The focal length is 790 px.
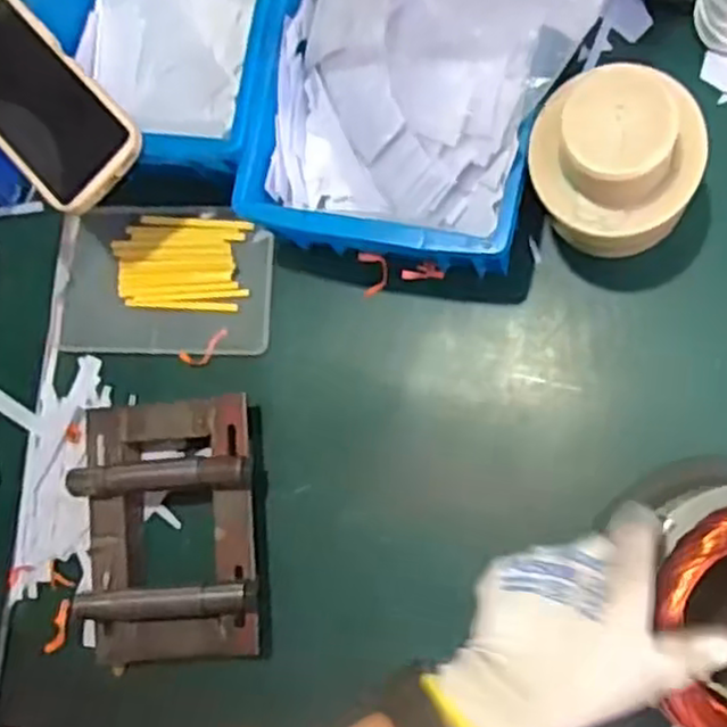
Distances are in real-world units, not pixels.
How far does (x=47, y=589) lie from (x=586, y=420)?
1.521ft

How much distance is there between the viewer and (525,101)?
1.761ft

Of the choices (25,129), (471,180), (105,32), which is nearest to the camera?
(471,180)

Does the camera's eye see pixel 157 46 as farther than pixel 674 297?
Yes

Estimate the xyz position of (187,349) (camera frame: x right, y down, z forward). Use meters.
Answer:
(-0.138, -0.006, 0.677)

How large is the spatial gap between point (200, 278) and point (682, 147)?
381 mm

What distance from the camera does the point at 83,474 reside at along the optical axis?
24.81 inches

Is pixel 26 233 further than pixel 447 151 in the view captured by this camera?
Yes

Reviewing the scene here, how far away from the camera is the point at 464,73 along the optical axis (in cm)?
55.9

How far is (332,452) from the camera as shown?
640 mm

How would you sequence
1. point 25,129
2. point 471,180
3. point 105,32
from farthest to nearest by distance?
1. point 105,32
2. point 25,129
3. point 471,180

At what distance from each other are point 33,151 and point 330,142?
8.28 inches

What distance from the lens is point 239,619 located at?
601mm

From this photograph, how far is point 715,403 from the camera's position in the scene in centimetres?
56.3

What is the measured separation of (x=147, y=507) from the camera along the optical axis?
0.67m

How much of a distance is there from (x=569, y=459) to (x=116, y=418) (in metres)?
0.36

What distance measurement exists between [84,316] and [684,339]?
1.603ft

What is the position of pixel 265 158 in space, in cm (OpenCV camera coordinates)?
(-6.5, -14.3, 61.3)

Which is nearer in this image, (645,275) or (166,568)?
(645,275)

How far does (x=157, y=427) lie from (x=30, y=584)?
180 mm

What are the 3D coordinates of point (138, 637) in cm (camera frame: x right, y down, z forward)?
(-17.3, 21.9, 62.9)

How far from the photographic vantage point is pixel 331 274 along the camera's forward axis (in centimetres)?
65.2

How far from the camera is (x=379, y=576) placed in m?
0.63
